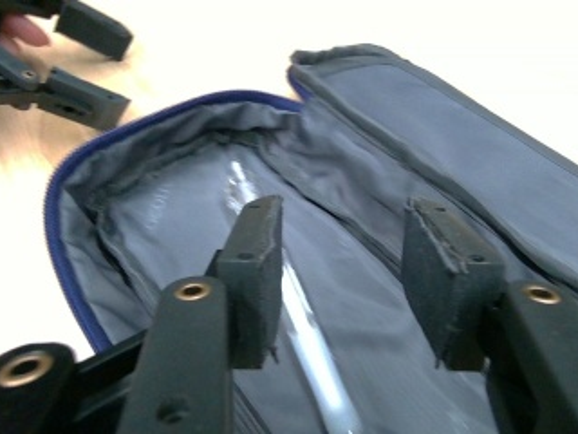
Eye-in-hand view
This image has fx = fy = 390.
In terms of distance from the camera, does the spot at column 199, row 160 exceed the spot at column 356, row 358? True or false?
True

I'm trying to tell which is farther from the camera, the spot at column 392, row 147 or the spot at column 445, row 85.
spot at column 445, row 85

Work out which of the spot at column 333, row 53 and the spot at column 378, row 42 is closer to the camera.
spot at column 333, row 53

Find the distance between the spot at column 306, row 149 and the camera. Use centimetres. A rough figure will do.
21

